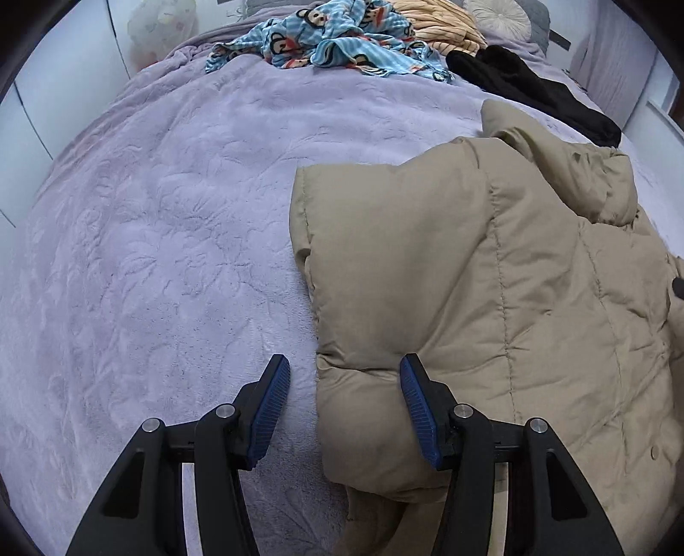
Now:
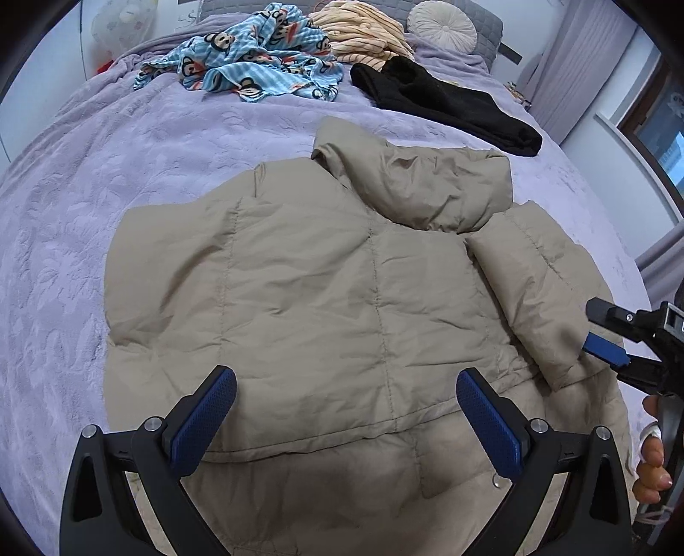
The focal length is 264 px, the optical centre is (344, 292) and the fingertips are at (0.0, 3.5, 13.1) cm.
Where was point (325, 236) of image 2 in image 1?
[564, 224]
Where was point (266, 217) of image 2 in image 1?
[518, 202]
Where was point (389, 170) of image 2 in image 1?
[573, 164]
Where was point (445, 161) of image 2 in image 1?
[594, 158]
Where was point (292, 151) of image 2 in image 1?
[456, 131]
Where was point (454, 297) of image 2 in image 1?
[635, 287]
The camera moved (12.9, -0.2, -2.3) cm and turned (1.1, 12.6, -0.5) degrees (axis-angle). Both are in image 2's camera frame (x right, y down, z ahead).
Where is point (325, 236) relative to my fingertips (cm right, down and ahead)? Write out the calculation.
Match in image 1: (564, 224)
Lens distortion: too large to triangulate
Depth by eye ≈ 18.0 cm
Right of the camera = (x − centre x) × depth / focal length = (325 − 344) × 18.0 / 264 = -1.3 cm
Down from the camera = (y − centre y) × depth / focal length = (236 − 292) × 18.0 / 264 = -3.8 cm
From the fingertips = (right, down, depth) − fingertips = (-1.3, -3.8, 18.0) − (0.0, 3.5, 13.1) = (-1.3, -7.3, 4.9) cm
If I closed now, would that point be between the fingertips? no
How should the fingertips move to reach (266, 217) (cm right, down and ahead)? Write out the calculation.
Match in image 1: (518, 202)
Lens distortion: too large to triangulate
Depth by eye ≈ 17.2 cm
Right of the camera ≈ -5.4 cm
Down from the camera ≈ -5.2 cm
From the fingertips = (right, down, depth) − fingertips = (-5.4, -5.2, 17.2) − (0.0, 3.5, 13.1) = (-5.4, -8.7, 4.1) cm
If I closed now, would that point be between the fingertips? no
